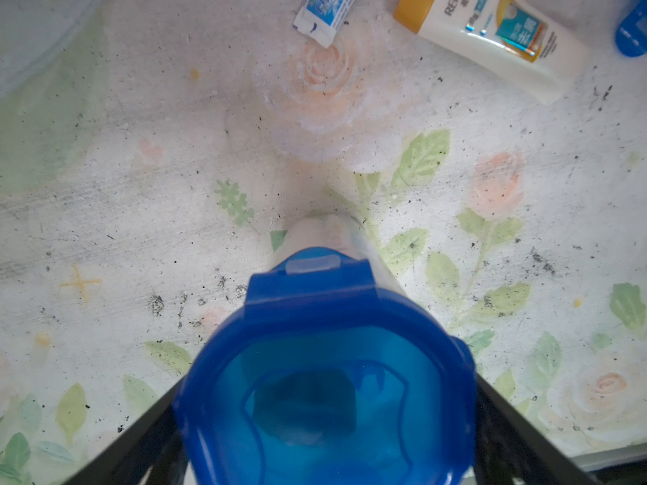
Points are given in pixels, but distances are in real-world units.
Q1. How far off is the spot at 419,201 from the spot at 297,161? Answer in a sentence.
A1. Measured in 3D, the distance from the spot at 297,161 to the spot at 419,201 is 9.8 centimetres.

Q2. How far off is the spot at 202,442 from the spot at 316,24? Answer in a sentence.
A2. Measured in 3D, the distance from the spot at 316,24 to the spot at 202,442 is 20.7 centimetres.

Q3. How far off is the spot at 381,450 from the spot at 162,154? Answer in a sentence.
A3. Measured in 3D, the distance from the spot at 162,154 to the spot at 381,450 is 21.3 centimetres.

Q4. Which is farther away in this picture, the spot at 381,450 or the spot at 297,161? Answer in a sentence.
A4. As for the spot at 381,450 and the spot at 297,161, the farther away is the spot at 297,161.

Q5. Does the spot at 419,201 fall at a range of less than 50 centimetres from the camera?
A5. yes

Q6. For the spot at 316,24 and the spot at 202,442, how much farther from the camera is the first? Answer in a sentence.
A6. Along the optical axis, the spot at 316,24 is offset behind the spot at 202,442 by 9.8 centimetres.

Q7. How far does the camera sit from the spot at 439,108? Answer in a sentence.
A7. The camera sees the spot at 439,108 at a depth of 19.0 centimetres.

